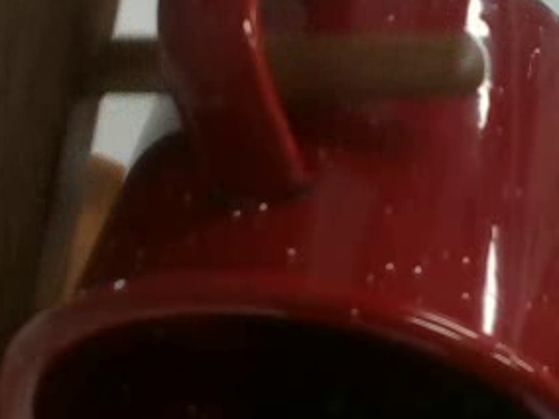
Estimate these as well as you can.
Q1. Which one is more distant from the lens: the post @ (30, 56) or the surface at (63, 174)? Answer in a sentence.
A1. Of the two, the post @ (30, 56) and the surface at (63, 174), the farther is the surface at (63, 174).

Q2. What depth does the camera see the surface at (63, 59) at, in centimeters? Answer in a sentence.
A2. The surface at (63, 59) lies at roughly 17.1 cm from the camera.

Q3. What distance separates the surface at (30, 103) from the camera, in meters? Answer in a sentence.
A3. The distance between the lens and the surface at (30, 103) is 0.178 m.

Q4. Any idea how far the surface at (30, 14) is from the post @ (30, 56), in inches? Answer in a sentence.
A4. From the surface at (30, 14) to the post @ (30, 56) it is 0.3 in.

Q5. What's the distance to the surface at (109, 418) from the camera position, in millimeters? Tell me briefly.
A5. The surface at (109, 418) sits 179 mm from the camera.

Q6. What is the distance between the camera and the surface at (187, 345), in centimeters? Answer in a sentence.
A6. Along the camera's viewing axis, the surface at (187, 345) is 18.6 cm out.

